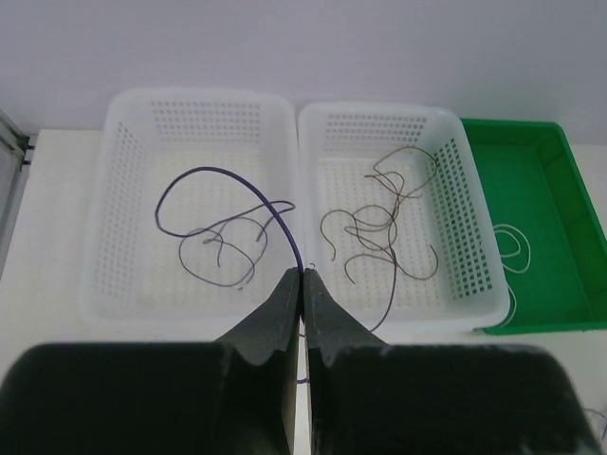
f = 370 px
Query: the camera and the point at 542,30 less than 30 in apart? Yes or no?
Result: yes
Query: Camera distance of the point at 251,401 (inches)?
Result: 1.7 in
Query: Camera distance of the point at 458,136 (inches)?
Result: 22.5 in
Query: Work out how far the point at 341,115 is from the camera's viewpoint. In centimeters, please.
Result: 57.9 cm
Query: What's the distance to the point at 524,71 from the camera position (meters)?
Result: 0.549 m
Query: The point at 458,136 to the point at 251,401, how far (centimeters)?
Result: 61.6 cm
